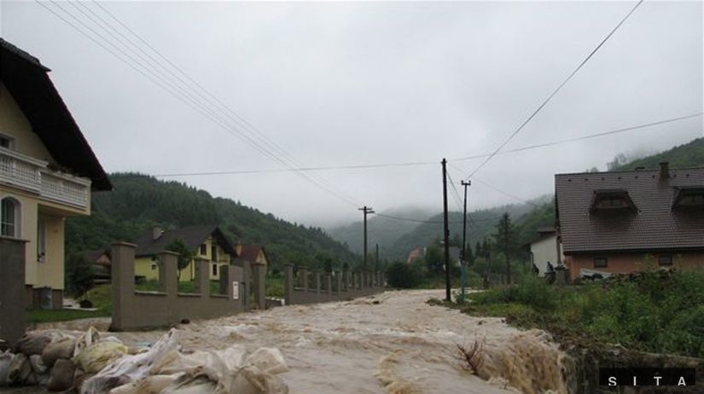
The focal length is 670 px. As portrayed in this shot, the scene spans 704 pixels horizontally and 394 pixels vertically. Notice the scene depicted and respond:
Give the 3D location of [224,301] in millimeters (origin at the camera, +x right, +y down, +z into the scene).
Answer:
(-4221, 3470, 22344)

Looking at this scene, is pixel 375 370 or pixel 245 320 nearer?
pixel 375 370

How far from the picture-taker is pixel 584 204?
46094mm

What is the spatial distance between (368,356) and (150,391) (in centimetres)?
556

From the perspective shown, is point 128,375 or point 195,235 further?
point 195,235

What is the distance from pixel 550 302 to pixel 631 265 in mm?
17516

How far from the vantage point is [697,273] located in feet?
81.8

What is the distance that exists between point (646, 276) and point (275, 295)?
18.3 metres

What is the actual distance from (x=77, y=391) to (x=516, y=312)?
18309 millimetres

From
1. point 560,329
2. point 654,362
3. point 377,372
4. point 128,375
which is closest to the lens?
point 128,375

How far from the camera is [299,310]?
2666cm

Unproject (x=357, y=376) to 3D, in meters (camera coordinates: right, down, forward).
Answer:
(0.07, 2.40, 9.01)

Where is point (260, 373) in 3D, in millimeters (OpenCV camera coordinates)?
(-857, 1654, 6316)

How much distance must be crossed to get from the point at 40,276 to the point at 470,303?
19.4 m

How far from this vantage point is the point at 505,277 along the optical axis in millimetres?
72375

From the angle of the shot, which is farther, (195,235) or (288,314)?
(195,235)

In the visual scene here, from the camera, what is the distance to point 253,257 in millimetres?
76938

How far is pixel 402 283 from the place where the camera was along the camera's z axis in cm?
7950

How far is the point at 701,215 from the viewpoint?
144ft

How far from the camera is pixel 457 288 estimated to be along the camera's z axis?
208 feet

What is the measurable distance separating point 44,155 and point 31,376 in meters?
18.9

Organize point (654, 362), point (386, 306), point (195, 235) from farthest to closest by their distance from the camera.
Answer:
1. point (195, 235)
2. point (386, 306)
3. point (654, 362)

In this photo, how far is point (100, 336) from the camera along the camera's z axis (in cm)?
940
